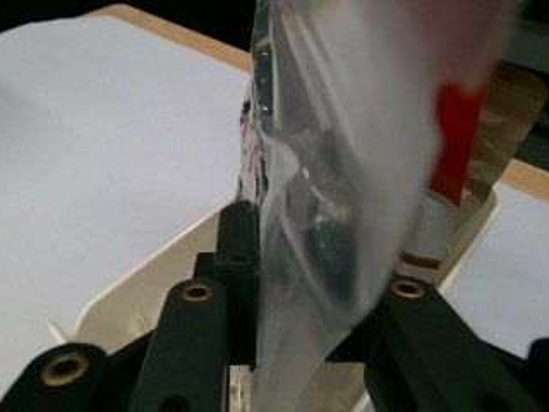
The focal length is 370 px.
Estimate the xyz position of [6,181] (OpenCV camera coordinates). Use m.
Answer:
(-0.257, -0.024, 0.337)

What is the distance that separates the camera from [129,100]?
1.431 feet

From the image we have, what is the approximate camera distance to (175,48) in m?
0.531

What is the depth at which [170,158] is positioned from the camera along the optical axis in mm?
369

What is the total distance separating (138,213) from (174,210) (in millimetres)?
31

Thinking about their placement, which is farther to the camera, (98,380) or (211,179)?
(211,179)

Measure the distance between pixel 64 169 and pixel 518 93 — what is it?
0.361 meters

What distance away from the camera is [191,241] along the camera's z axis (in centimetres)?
24.8

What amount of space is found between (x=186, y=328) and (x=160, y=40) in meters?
0.580

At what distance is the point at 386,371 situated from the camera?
7.0cm

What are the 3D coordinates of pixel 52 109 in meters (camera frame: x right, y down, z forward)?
(-0.260, -0.114, 0.417)

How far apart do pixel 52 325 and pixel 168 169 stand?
17.2cm

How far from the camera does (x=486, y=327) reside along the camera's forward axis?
0.272 m

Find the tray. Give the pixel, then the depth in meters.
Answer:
(143, 285), 0.229 meters

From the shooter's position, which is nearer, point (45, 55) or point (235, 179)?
point (235, 179)

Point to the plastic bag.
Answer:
[347,163]

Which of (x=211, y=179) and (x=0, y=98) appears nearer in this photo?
(x=211, y=179)

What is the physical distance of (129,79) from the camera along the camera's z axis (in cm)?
46.8

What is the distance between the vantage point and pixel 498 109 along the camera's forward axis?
17.7 centimetres
